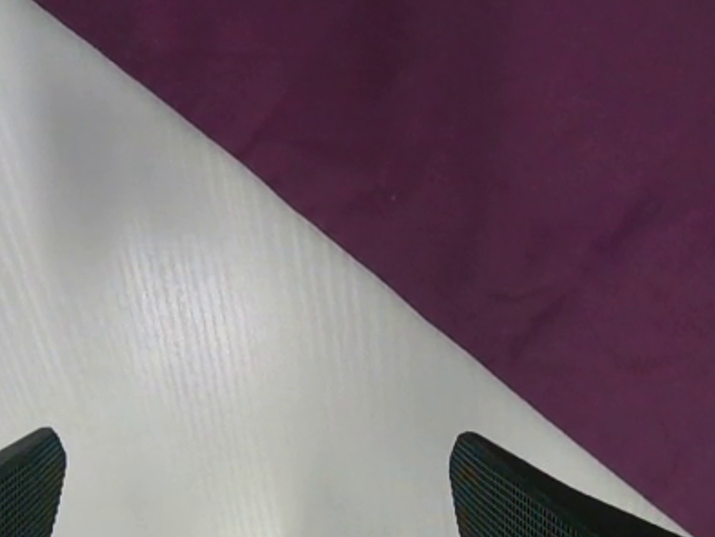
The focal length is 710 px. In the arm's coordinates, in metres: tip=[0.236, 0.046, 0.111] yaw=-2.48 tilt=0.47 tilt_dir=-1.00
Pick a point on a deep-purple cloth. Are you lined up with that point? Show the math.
Deep-purple cloth: at (553, 121)
Where the gripper would land: (246, 300)
Error right in the image ≈ 0.097 m
Error up in the image ≈ 0.058 m
Image right, in the arm's axes = (cos(yaw), sin(yaw)) = (cos(-2.48), sin(-2.48)) = (-0.789, -0.614)
Image up, in the arm's axes = (-sin(yaw), cos(yaw)) = (0.614, -0.789)
Move = error right × image right + error up × image up = 0.097 × (-0.789, -0.614) + 0.058 × (0.614, -0.789) = (-0.041, -0.105) m
New position = tip + move = (0.236, 0.046) + (-0.041, -0.105) = (0.195, -0.059) m
Length of the move = √((-0.041)² + (-0.105)²) = 0.113 m
Lined up (within 0.02 m)? 0.113 ≥ 0.02, so no
